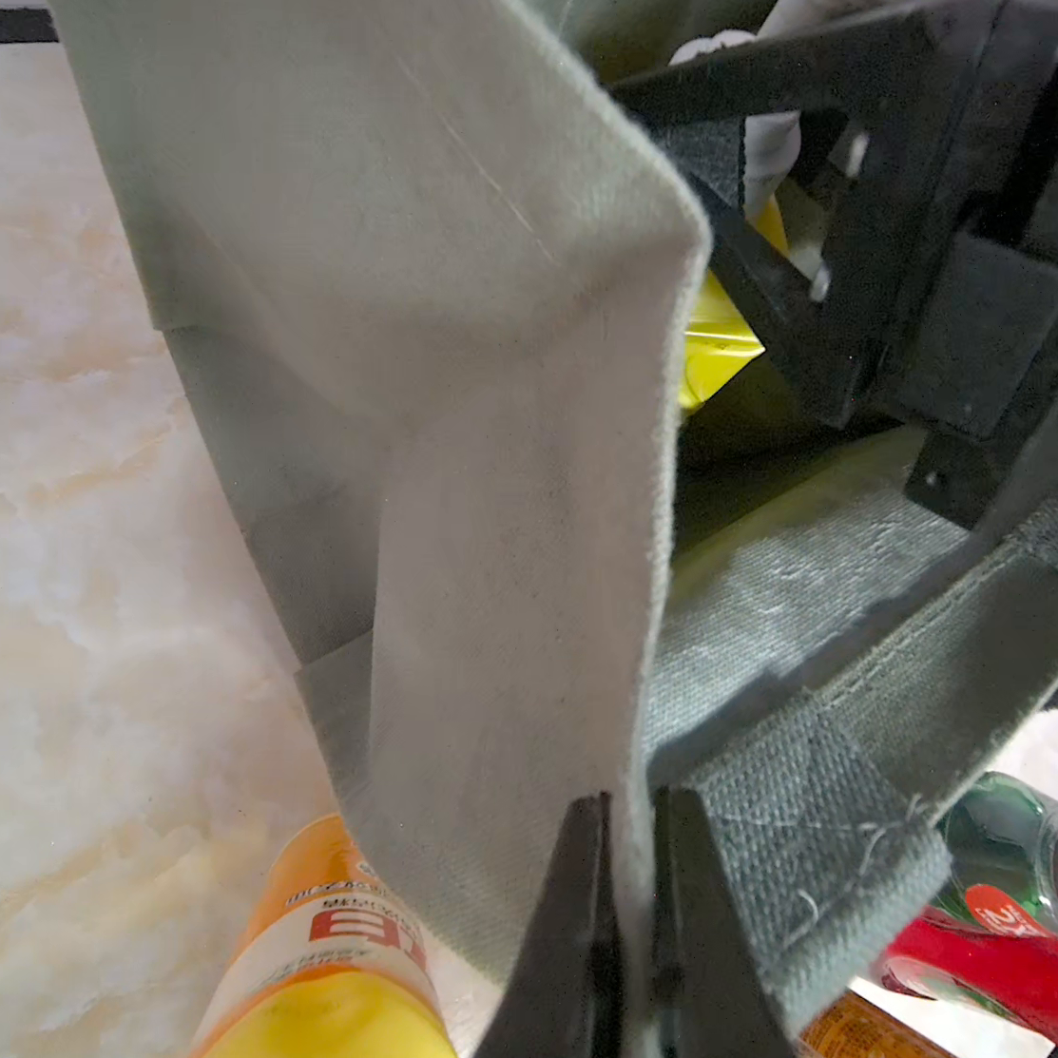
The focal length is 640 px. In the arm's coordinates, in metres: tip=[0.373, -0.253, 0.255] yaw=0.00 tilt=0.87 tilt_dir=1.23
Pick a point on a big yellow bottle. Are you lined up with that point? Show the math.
Big yellow bottle: pixel (322, 1001)
Spot straight below the gripper: (442, 755)
Offset right in the image ≈ -0.039 m
Offset up in the image ≈ -0.030 m
Image right, in the arm's axes = (cos(yaw), sin(yaw)) = (cos(0.00), sin(0.00)) = (1.000, 0.000)
Image up, in the arm's axes = (-sin(yaw), cos(yaw)) = (0.000, 1.000)
Move = offset right × image right + offset up × image up = -0.039 × (1.000, 0.000) + (-0.030) × (0.000, 1.000) = (-0.039, -0.030) m
Target = tip + move = (0.373, -0.253) + (-0.039, -0.030) = (0.334, -0.283) m
Length of the move = √((-0.039)² + (-0.030)²) = 0.049 m
Lined up (within 0.02 m)? 0.049 ≥ 0.02, so no
